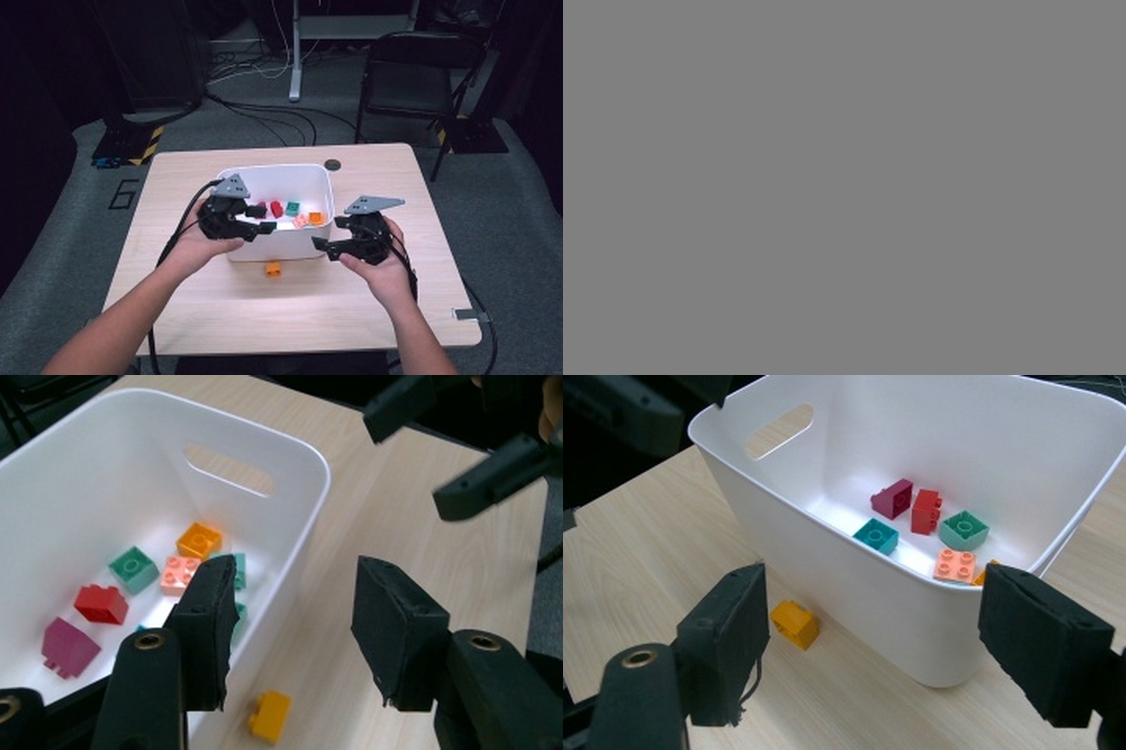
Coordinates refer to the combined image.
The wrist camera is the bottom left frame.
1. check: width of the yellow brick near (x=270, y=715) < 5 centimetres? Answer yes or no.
Yes.
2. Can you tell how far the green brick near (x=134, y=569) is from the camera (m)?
Approximately 0.32 metres.
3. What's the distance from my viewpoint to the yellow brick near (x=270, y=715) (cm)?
Approximately 25 centimetres.
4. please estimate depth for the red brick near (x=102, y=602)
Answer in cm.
Approximately 28 centimetres.
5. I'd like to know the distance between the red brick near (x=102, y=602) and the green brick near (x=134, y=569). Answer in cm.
Approximately 5 centimetres.
